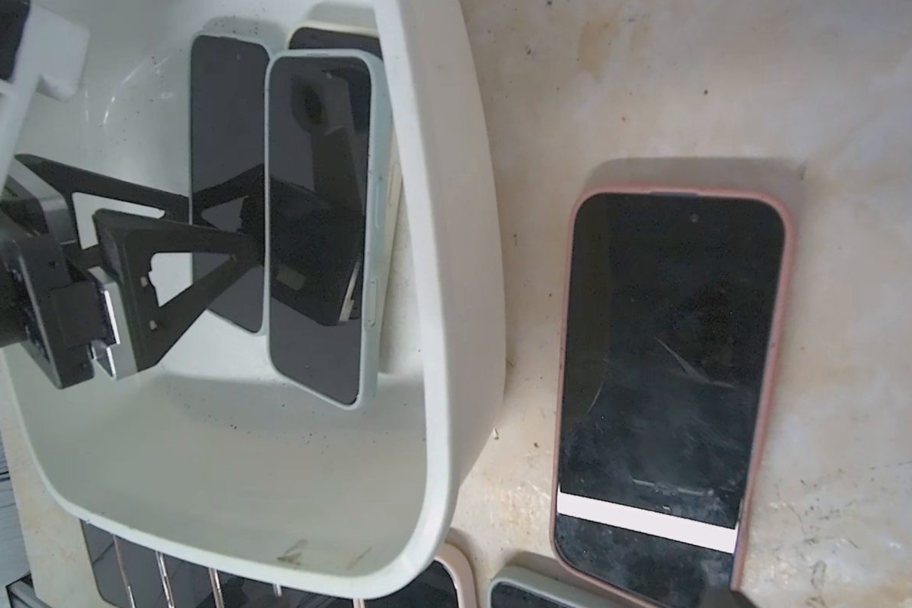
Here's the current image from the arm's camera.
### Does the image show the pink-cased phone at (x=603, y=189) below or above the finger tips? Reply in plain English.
The pink-cased phone at (x=603, y=189) appears above the finger tips in the image.

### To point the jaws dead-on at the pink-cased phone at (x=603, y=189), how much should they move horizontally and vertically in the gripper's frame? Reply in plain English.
Roughly 1.4 in right and 1.5 in up.

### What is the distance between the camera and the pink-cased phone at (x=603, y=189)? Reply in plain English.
Estimated at 7.3 in.

